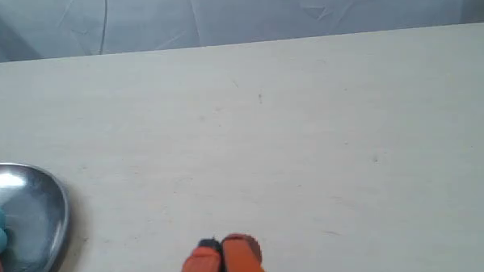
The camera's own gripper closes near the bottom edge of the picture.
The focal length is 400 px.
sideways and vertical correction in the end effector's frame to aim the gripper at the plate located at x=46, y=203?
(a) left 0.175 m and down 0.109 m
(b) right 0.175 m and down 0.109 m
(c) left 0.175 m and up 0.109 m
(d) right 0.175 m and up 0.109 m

a

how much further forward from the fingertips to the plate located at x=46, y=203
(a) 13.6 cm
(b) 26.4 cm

b

